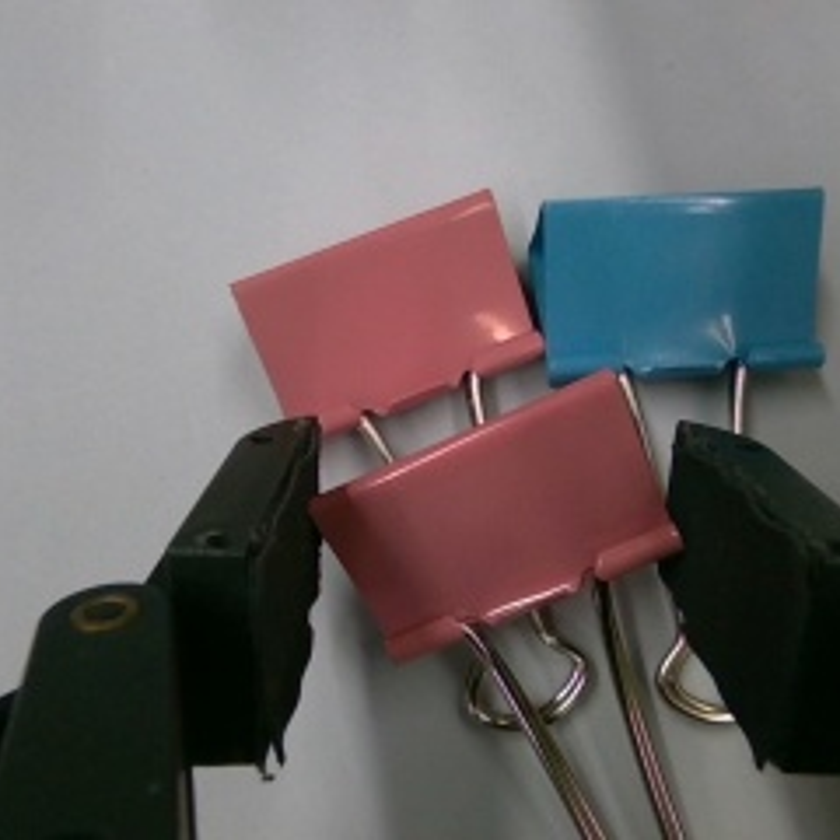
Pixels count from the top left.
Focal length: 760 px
Pulling the blue clip at x=673, y=274 toward the side edge of the photo it's closest to: right or left? right
Which side of the blue clip at x=673, y=274 is the midpoint between the blue clip at x=673, y=274 and the pink clip at x=474, y=533, left or right? left
